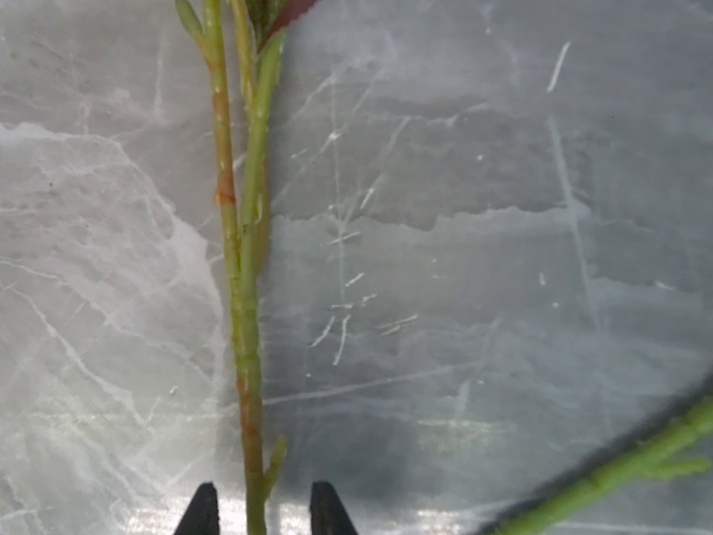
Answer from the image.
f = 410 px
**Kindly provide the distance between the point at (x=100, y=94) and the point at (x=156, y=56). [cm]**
2.0

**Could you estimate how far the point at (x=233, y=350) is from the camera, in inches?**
4.3

